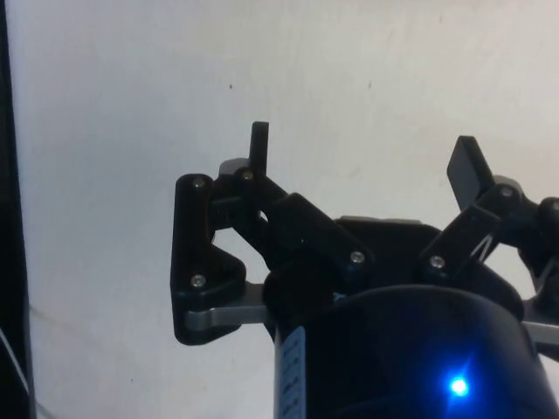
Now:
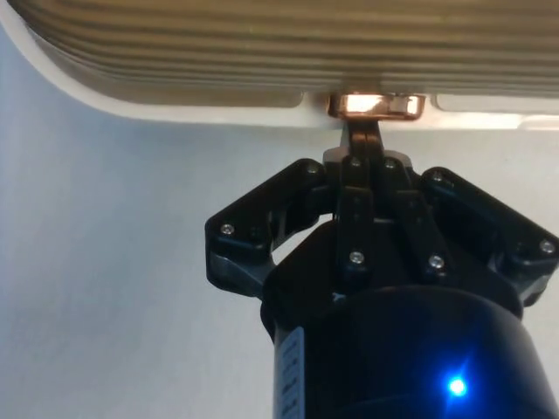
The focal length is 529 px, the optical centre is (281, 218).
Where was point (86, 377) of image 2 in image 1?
[114, 214]
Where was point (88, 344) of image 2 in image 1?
[114, 183]
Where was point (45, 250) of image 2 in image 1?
[66, 88]
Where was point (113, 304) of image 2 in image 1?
[136, 144]
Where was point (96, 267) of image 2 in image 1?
[117, 106]
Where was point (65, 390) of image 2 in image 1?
[95, 226]
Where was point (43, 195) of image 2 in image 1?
[59, 27]
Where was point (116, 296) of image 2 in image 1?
[138, 136]
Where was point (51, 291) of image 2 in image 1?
[74, 130]
